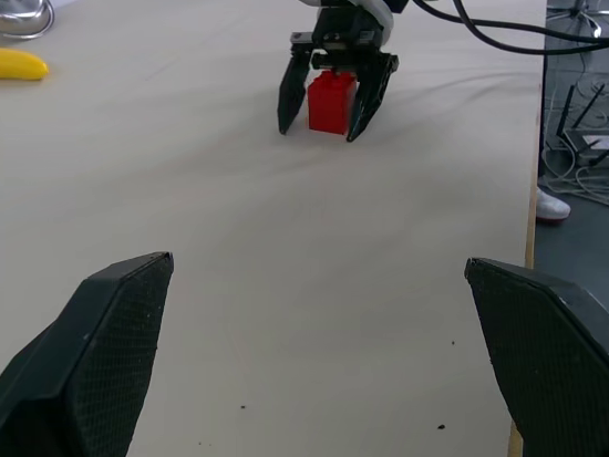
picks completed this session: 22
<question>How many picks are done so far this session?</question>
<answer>22 picks</answer>
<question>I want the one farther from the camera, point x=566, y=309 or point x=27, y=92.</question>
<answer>point x=27, y=92</answer>
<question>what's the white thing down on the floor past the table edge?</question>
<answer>It looks like the toe of a white shoe.</answer>
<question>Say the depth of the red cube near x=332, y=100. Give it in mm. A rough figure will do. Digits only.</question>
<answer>359</answer>
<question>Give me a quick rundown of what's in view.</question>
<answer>A pale tabletop fills most of the view, with dark gripper fingers at the lower left and right edges. Near the top, another black gripper is around a red block, and a yellow object and a shiny metallic item sit at the upper left. Past the table's right edge there's a dark floor with cables and part of a white shoe.</answer>
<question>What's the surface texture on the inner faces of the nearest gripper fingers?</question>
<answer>They have a fine grid-like texture.</answer>
